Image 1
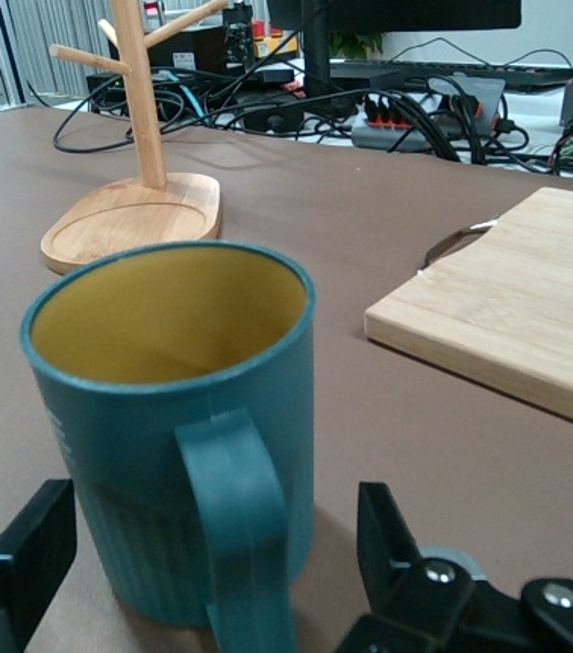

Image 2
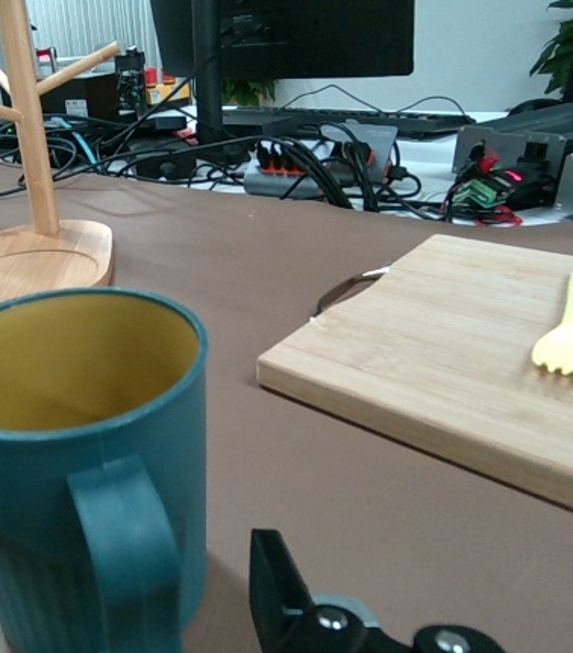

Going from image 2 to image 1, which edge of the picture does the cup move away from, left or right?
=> left
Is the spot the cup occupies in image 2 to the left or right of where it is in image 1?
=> left
